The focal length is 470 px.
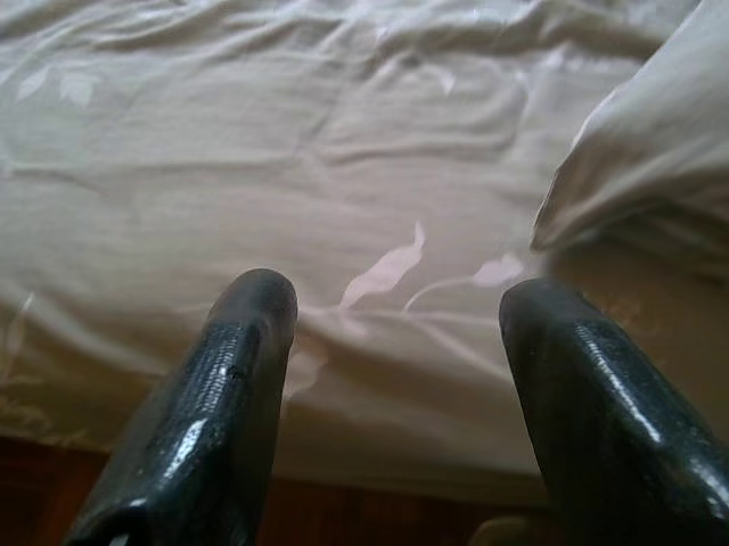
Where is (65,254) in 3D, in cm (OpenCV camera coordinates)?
(-20.1, -1.2, 30.3)

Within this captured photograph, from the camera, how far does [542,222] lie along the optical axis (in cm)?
25.6

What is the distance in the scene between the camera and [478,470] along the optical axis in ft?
0.895

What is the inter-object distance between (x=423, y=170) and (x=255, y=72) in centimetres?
16.6

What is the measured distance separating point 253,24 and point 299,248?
22.9cm

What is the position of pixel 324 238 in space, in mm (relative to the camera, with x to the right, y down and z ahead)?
(-28, -22, 295)

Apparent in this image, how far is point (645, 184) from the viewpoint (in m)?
0.213

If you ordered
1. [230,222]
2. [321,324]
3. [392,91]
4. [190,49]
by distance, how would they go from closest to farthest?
1. [321,324]
2. [230,222]
3. [392,91]
4. [190,49]

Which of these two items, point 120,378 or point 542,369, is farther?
point 120,378

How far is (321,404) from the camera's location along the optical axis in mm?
269

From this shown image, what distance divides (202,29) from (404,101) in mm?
197

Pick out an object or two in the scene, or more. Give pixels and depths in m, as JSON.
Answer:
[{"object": "bare sheet", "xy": [376, 149], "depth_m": 0.326}]

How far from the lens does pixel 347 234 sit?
0.967ft

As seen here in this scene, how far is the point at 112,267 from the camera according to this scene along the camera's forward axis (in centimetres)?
29.5

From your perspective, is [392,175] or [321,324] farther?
[392,175]

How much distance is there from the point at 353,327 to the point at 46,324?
0.199m

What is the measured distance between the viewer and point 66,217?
12.39 inches

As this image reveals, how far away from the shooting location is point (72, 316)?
290mm
